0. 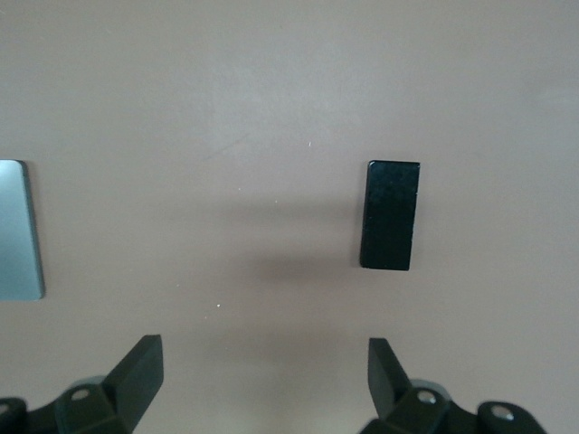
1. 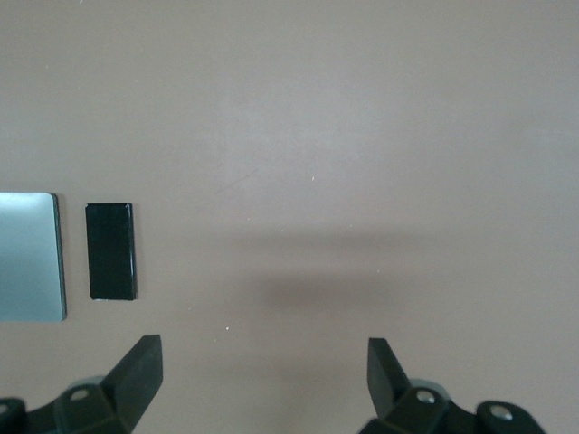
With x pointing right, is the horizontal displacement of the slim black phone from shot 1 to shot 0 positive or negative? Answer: positive
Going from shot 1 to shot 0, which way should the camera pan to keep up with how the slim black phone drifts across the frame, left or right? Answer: right
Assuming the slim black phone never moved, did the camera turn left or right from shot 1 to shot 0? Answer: left
